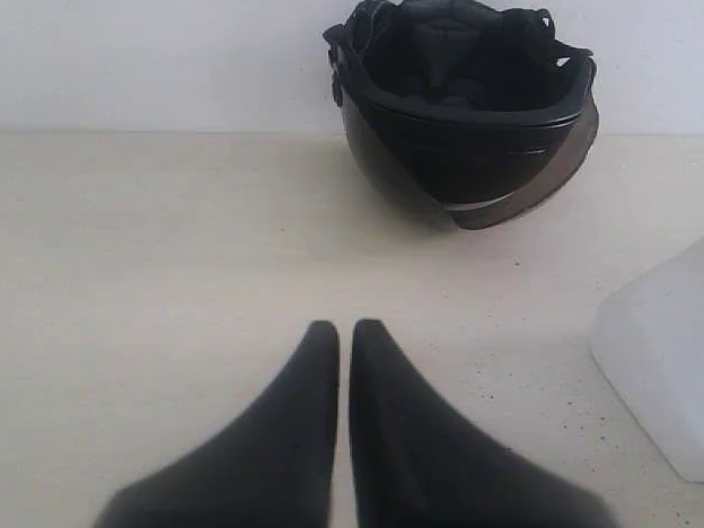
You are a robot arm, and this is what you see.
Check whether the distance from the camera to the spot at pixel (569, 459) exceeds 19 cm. Yes
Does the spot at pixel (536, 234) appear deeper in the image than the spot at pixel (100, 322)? Yes
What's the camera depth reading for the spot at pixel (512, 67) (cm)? 56.1 cm
